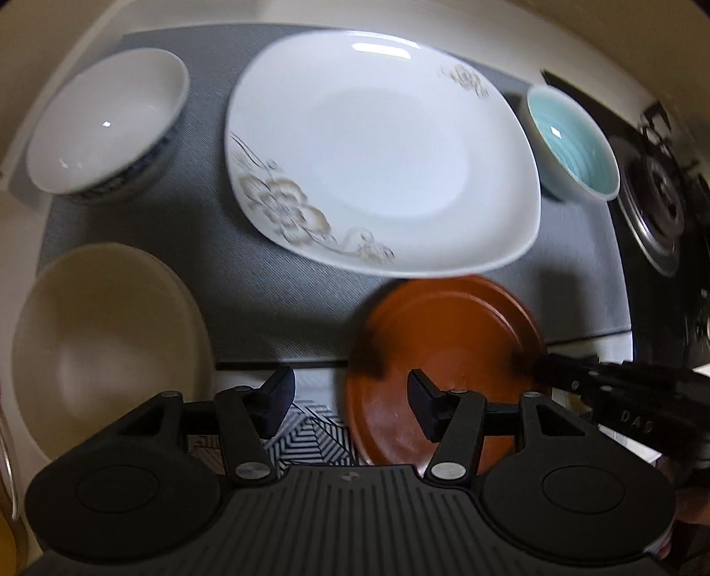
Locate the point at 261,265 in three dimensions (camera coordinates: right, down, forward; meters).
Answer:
(-0.051, -0.018, 0.182)

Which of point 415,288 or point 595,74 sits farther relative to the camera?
point 595,74

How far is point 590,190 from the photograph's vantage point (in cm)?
20.1

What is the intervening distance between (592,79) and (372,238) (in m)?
0.540

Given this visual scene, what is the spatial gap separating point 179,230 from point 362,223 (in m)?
0.110

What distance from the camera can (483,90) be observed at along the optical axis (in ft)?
0.715

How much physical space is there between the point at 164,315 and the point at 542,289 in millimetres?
245

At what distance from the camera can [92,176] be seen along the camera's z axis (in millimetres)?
167

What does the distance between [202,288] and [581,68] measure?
0.617 metres

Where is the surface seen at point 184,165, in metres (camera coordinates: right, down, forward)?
(-0.108, -0.085, 0.183)

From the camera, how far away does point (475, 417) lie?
81 millimetres

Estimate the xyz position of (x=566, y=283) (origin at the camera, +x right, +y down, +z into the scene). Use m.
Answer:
(0.175, -0.011, 0.231)

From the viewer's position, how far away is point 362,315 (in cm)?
18.9

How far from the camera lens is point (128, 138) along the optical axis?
0.177 metres

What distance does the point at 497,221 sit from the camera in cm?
20.3

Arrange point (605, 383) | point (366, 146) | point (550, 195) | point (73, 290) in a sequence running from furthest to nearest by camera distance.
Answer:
point (550, 195), point (366, 146), point (605, 383), point (73, 290)

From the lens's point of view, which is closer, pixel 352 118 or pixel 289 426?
pixel 289 426

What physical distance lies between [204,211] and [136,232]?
0.046 meters

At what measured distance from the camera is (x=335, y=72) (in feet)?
0.674

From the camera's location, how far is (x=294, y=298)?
183mm

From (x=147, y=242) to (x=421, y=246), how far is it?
0.546 ft

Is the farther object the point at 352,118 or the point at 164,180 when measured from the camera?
the point at 352,118

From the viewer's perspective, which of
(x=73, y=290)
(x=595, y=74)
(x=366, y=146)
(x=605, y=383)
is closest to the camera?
(x=73, y=290)
